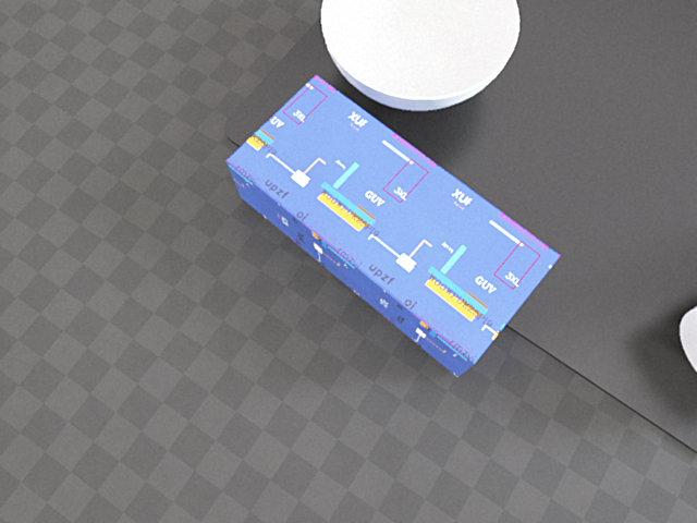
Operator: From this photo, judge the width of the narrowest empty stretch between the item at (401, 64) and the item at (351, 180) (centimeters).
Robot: roughly 1.0 cm
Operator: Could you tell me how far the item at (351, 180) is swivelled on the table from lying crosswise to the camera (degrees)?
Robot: roughly 41°
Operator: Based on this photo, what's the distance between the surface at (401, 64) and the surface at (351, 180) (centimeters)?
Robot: roughly 9.3 cm
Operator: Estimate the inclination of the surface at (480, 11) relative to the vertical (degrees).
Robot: roughly 35°
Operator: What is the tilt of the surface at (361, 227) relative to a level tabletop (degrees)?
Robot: roughly 0°
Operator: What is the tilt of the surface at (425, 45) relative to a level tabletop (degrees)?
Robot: roughly 0°
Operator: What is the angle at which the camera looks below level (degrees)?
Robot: roughly 71°
